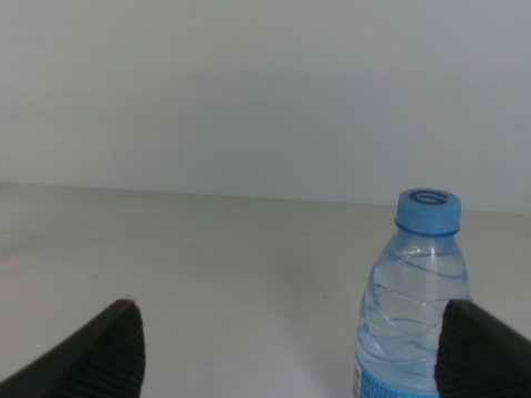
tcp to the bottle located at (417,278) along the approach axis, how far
12.0 cm.
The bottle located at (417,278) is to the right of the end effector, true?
Yes
